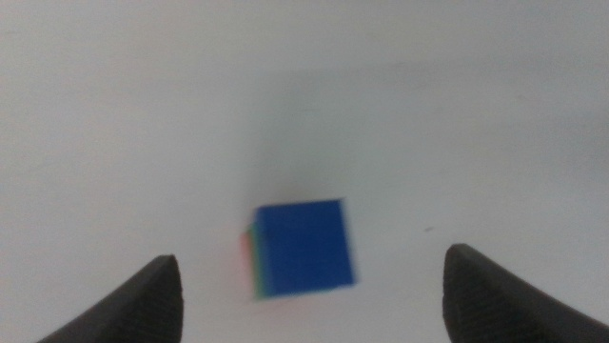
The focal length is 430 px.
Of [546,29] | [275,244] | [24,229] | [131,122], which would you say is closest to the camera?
[275,244]

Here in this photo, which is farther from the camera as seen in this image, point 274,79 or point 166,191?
point 274,79

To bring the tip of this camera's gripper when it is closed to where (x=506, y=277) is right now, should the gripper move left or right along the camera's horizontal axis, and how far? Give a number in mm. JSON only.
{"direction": "right", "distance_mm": 40}

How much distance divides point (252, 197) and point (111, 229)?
120 mm

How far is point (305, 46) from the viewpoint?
44.4 cm

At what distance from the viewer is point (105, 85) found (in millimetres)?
392

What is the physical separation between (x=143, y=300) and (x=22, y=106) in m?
0.357

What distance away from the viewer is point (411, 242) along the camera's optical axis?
1.346 ft

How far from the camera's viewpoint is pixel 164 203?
373 millimetres

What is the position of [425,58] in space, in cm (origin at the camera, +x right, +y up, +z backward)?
(13.3, 12.3, -47.3)

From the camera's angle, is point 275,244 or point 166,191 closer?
point 275,244

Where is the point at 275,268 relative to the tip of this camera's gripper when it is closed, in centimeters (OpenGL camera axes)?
(-2.0, -2.4, -12.4)

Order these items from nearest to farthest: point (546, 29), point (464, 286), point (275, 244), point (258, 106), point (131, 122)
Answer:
1. point (464, 286)
2. point (275, 244)
3. point (131, 122)
4. point (258, 106)
5. point (546, 29)

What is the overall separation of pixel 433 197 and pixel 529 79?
0.195 m

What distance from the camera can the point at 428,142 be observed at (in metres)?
0.444

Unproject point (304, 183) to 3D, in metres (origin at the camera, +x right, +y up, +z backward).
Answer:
(0.000, -0.011, -0.406)

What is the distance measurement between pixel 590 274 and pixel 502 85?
0.217 metres

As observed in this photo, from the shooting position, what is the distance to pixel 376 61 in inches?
18.09

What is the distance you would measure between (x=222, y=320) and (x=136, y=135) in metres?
0.177

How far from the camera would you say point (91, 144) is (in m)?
0.375

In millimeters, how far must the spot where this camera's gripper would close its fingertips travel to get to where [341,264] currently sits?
136

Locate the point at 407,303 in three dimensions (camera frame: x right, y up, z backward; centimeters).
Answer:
(9.5, -12.0, -39.5)

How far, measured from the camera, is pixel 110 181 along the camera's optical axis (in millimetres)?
370

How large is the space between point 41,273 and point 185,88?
19.7 cm

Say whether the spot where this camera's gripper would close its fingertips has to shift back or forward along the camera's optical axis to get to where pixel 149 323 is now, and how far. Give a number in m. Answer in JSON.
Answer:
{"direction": "back", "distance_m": 0.023}

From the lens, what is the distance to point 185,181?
382mm
